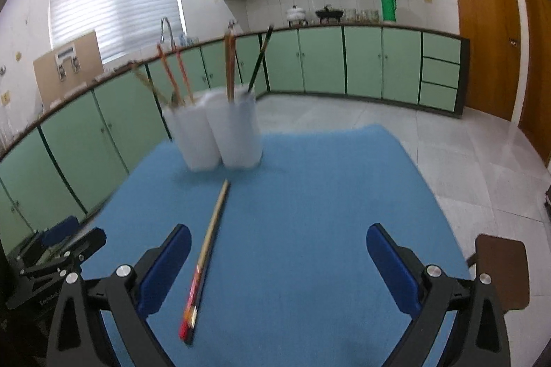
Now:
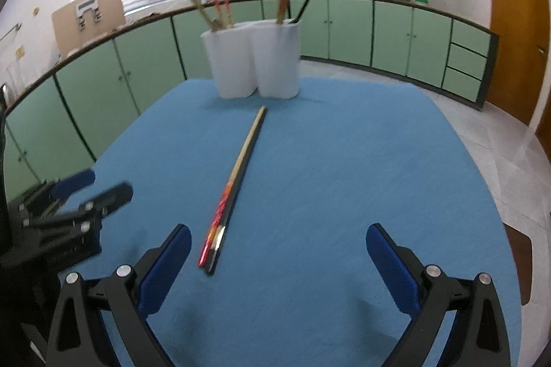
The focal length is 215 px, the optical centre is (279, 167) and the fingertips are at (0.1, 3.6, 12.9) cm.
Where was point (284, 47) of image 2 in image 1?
[238, 122]
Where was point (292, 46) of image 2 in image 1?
[247, 120]
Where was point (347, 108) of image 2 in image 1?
[307, 173]
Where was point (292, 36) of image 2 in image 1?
[245, 111]
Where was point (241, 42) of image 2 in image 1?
[198, 119]
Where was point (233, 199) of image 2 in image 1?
[202, 283]
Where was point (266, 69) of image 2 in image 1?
[226, 143]
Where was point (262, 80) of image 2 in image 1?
[224, 153]
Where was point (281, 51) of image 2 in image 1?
[236, 126]
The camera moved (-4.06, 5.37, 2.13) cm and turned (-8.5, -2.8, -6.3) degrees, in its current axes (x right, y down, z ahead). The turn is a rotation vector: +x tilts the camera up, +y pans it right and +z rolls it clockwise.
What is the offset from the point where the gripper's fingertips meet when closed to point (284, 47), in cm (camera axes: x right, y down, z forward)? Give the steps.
Match in image 1: (238, 122)
Lens distortion: too large to triangulate
Estimated depth ~ 26.5 cm
Right of the camera ~ 0.7 cm
Down from the camera ~ -16.8 cm
Offset = (right, down, depth) - fingertips = (0.7, -16.8, 26.5) - (0.1, 3.6, 12.9) = (0.6, -20.4, 13.6) cm
Would closing now pinch that exact spot? no
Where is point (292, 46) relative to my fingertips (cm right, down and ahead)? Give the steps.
Match in image 1: (247, 120)
Lens distortion: too large to triangulate
Estimated depth ~ 27.0 cm
Right of the camera ~ 1.9 cm
Down from the camera ~ -17.2 cm
Offset = (right, down, depth) - fingertips = (1.9, -17.2, 27.0) - (0.1, 3.6, 12.9) = (1.8, -20.8, 14.1) cm
Would closing now pinch that exact spot? no
